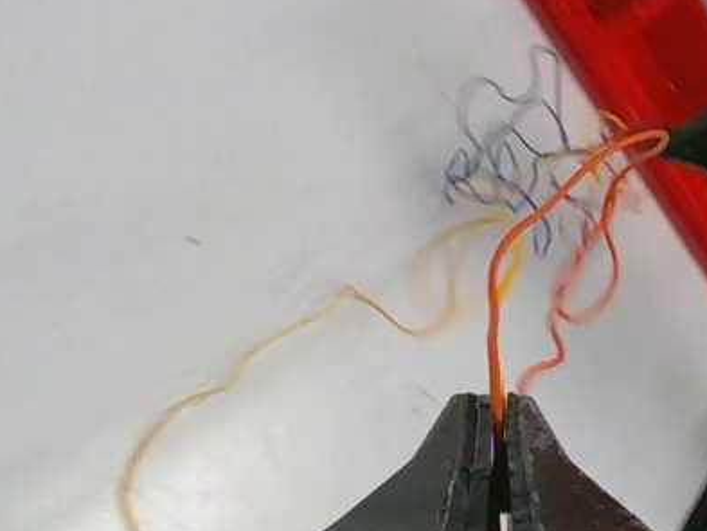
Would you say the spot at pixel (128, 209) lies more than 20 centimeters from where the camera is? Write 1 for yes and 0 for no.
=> 1
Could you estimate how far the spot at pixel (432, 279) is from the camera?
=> around 59.0 centimeters
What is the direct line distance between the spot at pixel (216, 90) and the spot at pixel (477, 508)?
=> around 50.5 centimeters
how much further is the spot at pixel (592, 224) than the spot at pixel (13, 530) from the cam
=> around 31.0 centimeters
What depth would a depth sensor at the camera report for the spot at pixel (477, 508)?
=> around 8.7 centimeters
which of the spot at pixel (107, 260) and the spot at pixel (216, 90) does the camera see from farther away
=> the spot at pixel (216, 90)
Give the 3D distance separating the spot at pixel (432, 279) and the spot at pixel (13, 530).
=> around 31.4 centimeters
